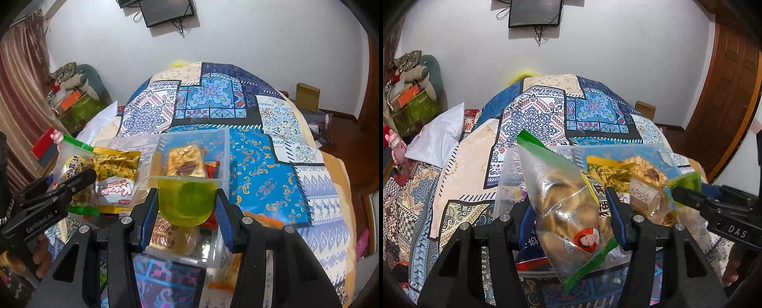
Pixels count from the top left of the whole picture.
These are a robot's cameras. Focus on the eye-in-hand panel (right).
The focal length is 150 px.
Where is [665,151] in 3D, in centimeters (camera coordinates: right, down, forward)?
(25.3, -0.6, 34.5)

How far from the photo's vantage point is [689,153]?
1.441m

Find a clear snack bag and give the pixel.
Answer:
(565,203)

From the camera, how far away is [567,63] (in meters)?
1.061

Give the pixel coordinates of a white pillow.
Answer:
(440, 135)

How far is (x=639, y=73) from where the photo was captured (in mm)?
1173

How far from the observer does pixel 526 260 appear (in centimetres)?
12.5

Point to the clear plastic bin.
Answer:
[503,179]

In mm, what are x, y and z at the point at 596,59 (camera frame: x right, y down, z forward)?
(203, -813, 1062)

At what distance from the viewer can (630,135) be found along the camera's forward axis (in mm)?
405

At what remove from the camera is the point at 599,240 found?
0.265ft

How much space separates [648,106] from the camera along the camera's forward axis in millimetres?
1112

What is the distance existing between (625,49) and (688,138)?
151.2cm

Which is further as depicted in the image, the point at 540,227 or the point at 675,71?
the point at 675,71

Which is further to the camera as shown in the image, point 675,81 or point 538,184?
point 675,81

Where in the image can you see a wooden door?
[726, 94]

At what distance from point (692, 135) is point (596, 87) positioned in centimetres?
187.5

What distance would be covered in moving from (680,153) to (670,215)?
1.741m

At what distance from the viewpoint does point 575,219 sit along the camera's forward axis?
8.3 centimetres

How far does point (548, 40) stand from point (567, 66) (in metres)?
0.290

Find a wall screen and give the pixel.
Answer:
(534, 11)

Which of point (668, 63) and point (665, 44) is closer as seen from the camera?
point (665, 44)
